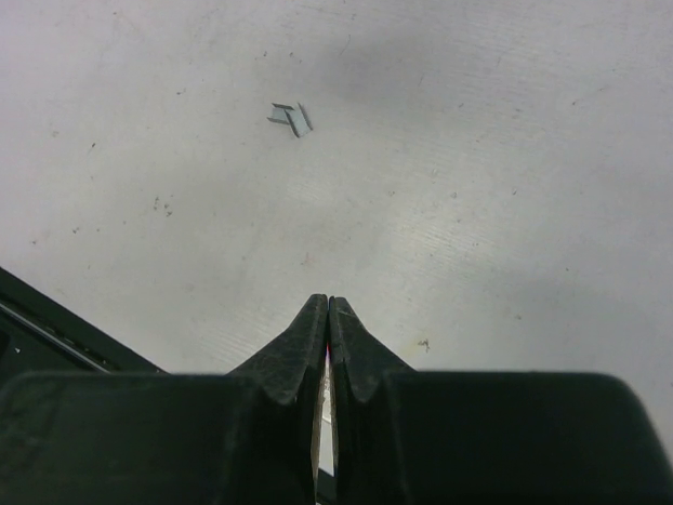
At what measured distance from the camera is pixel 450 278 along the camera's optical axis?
0.279 m

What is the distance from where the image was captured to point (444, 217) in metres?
0.286

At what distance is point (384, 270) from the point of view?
11.52 inches

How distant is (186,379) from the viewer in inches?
1.31

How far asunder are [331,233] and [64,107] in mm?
307

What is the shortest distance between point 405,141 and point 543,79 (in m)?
0.098

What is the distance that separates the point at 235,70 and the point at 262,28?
0.137 ft

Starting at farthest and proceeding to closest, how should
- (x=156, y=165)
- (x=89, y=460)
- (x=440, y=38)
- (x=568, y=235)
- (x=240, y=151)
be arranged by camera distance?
(x=156, y=165)
(x=240, y=151)
(x=440, y=38)
(x=568, y=235)
(x=89, y=460)

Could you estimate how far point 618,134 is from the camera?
0.262 meters

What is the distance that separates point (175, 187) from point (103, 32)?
0.625 ft

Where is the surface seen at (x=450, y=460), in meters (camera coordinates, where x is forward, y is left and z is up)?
(0.030, -0.008, -0.015)

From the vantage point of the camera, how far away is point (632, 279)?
0.249 metres

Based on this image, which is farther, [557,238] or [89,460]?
[557,238]

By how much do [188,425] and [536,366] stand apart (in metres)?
0.268

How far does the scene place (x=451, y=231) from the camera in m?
0.283

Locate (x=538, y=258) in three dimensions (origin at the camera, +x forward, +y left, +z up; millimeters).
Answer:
(265, -126, -4)

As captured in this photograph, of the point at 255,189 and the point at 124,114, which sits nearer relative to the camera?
the point at 255,189

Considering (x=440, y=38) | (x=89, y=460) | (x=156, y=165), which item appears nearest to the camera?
(x=89, y=460)

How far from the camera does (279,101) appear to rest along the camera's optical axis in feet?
1.107

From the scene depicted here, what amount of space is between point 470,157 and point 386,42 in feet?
0.365

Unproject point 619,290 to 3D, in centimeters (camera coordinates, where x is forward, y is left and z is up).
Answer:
(25.0, -16.7, -2.2)

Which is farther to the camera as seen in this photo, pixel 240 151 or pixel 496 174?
pixel 240 151

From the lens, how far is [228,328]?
0.322m
